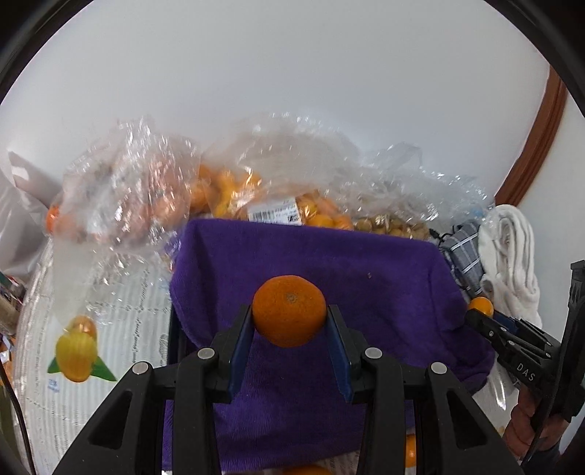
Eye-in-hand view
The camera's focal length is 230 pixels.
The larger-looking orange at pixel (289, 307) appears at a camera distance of 107 millimeters.
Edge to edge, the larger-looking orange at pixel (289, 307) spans 37 millimeters.
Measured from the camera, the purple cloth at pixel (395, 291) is 252 millimeters away.
